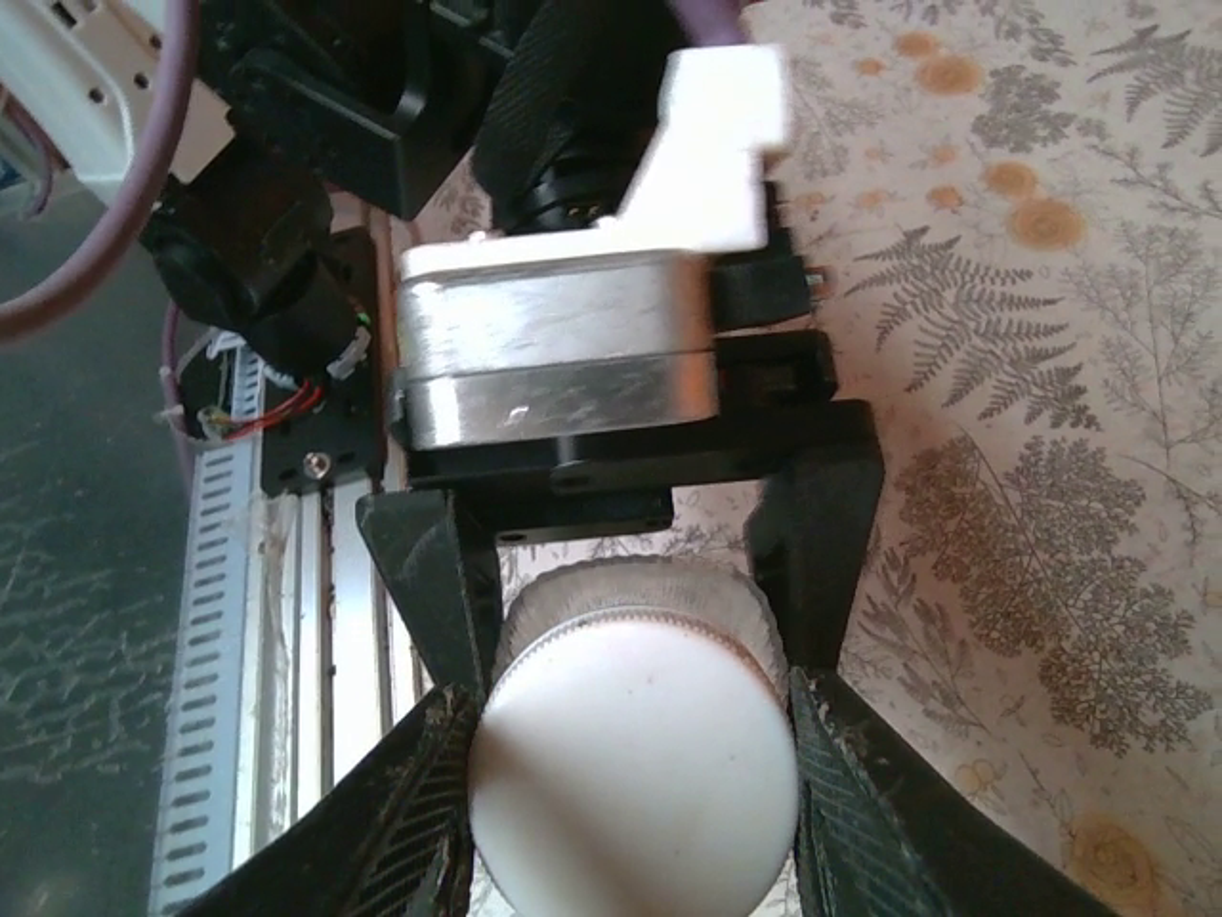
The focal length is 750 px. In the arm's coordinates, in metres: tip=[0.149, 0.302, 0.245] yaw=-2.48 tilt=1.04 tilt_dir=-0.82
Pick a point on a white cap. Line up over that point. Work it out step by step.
White cap: pixel (631, 774)
Spot straight below the gripper: (629, 714)
Error right in the picture ≈ 0.001 m
Error up in the picture ≈ -0.008 m
Picture right, in the arm's axes = (cos(yaw), sin(yaw)) = (cos(-2.48), sin(-2.48)) = (-0.789, -0.614)
Picture up, in the arm's axes = (-sin(yaw), cos(yaw)) = (0.614, -0.789)
Move = error right × picture right + error up × picture up = 0.001 × (-0.789, -0.614) + (-0.008) × (0.614, -0.789) = (-0.006, 0.006) m
Goal = tip + move = (0.149, 0.302) + (-0.006, 0.006) = (0.143, 0.308) m
Distance to move = √((-0.006)² + 0.006²) = 0.008 m
Already lined up (within 0.02 m)? 0.008 < 0.02, so yes
